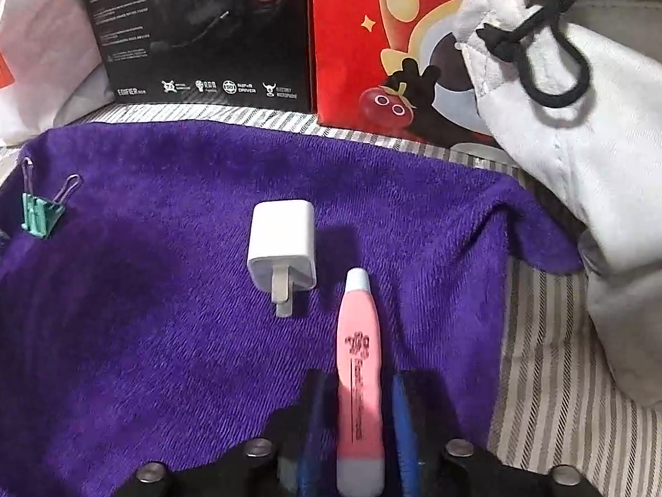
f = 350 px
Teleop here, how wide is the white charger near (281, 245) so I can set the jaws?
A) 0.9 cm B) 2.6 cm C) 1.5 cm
B
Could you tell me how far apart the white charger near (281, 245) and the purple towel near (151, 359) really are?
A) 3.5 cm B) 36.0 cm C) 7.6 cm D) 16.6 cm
C
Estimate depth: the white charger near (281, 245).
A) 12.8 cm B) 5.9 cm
A
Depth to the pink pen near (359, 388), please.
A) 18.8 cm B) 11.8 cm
B
